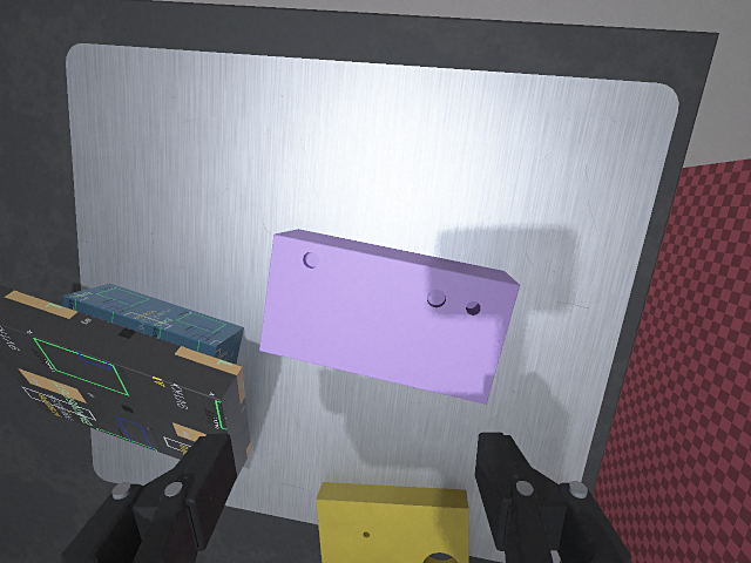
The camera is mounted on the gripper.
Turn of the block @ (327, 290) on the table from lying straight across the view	11 deg
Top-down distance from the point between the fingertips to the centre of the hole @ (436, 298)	4 cm
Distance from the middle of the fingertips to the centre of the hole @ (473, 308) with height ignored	6 cm
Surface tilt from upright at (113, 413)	61 deg
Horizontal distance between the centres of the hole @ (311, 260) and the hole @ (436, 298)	8 cm
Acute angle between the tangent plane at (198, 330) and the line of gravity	0 deg
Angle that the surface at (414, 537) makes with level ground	0 deg
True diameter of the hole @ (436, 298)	1 cm
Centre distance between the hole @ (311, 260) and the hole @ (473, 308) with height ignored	10 cm
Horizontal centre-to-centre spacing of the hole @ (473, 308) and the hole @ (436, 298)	2 cm
